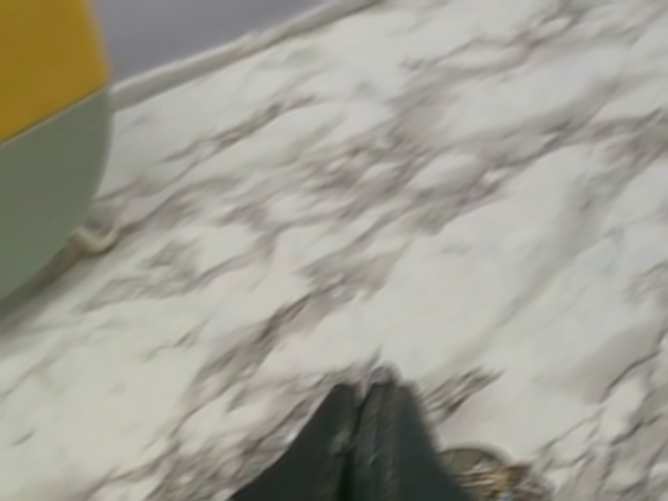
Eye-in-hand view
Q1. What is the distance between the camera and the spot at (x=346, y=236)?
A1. 498mm

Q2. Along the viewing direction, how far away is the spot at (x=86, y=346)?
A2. 476mm

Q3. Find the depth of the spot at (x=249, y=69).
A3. 637mm

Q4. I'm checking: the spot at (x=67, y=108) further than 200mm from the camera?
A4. yes

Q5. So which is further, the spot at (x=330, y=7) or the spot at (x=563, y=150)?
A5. the spot at (x=330, y=7)

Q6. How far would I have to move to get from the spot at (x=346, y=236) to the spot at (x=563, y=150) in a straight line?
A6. 129mm

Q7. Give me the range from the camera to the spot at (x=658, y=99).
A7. 532mm

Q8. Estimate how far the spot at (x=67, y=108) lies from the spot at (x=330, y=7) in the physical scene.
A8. 270mm

